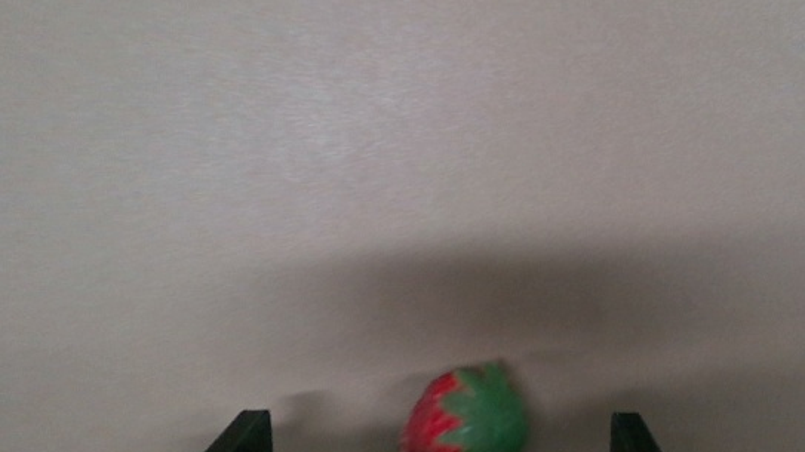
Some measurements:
Q: Exercise: find the lateral displacement from the fingertips to the small red strawberry seen at x=466, y=427.
A: 7 mm to the right
Q: Find the distance between the small red strawberry seen at x=466, y=427 and the camera.
A: 151 mm
